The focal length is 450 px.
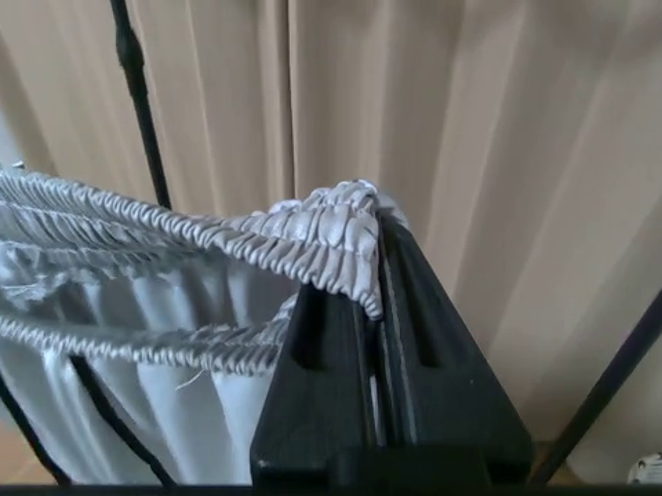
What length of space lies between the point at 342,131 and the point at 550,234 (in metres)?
0.398

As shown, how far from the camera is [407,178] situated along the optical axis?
77.7 cm

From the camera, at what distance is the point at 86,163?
1212mm

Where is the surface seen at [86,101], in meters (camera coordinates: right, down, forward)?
(-0.563, -0.338, 1.021)

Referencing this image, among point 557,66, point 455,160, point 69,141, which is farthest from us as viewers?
point 69,141

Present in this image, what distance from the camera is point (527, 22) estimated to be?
1.861ft

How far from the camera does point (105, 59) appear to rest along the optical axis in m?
0.906

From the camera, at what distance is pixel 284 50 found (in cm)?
72.1

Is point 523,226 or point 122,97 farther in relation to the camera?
point 122,97

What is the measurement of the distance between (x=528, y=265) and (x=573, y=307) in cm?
11.1

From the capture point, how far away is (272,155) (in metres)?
0.917

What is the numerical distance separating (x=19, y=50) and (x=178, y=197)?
18.92 inches

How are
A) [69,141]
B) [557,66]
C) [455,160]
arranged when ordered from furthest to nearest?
[69,141], [455,160], [557,66]

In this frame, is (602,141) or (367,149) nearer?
(602,141)

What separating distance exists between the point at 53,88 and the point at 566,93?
1098mm

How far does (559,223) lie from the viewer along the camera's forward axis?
0.720 meters

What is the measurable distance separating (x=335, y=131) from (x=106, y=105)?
552 millimetres

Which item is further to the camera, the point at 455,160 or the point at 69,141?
the point at 69,141

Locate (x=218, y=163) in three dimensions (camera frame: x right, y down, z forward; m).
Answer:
(-0.231, -0.173, 0.917)

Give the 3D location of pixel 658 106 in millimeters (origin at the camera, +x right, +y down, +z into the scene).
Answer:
(409, -177, 560)

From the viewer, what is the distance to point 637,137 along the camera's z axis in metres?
0.591

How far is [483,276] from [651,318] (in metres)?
0.400

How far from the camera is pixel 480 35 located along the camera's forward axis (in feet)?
2.091
